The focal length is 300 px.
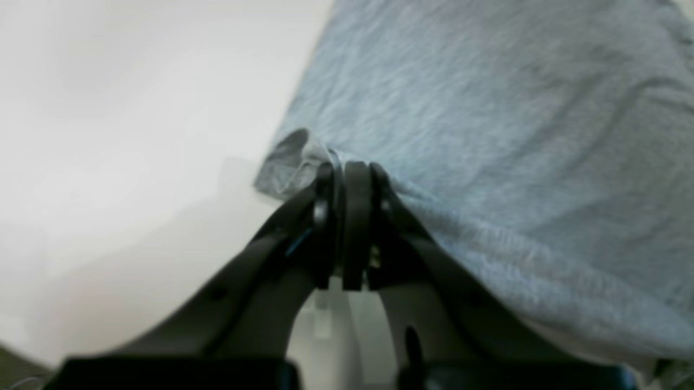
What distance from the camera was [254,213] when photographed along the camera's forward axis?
18.6 centimetres

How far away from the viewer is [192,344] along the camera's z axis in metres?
0.05

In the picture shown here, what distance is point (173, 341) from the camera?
5.1 cm

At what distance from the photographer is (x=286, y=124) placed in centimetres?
19.1

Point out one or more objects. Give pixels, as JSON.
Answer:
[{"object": "hem", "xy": [313, 155]}]

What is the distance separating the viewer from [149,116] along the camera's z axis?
17.3 centimetres
